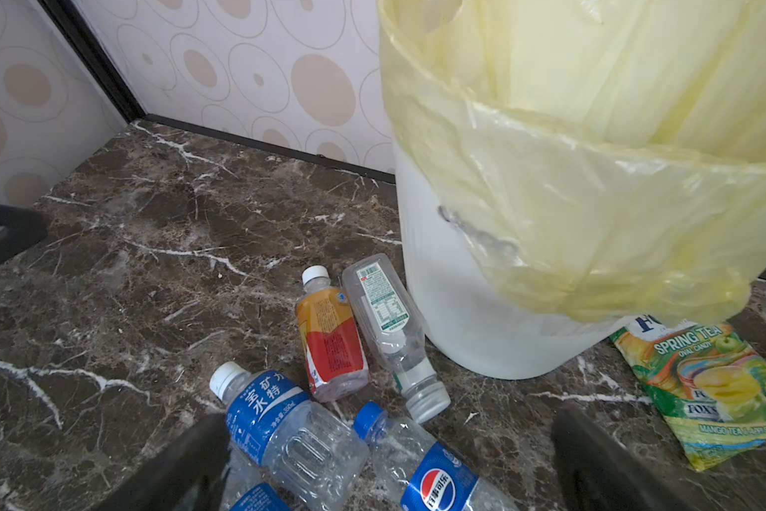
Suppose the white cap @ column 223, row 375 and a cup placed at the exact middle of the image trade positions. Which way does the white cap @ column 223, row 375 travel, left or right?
Right.
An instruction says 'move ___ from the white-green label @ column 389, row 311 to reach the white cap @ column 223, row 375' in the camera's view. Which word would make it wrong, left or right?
Right.
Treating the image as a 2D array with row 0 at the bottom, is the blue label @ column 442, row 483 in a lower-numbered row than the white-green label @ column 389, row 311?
Yes.
